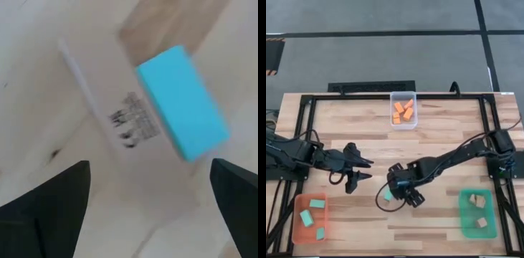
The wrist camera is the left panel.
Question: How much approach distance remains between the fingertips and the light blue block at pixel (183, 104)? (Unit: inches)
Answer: 1.3 inches.

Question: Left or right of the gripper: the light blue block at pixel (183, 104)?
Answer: Right.

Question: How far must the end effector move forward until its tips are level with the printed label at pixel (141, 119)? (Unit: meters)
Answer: 0.037 meters.

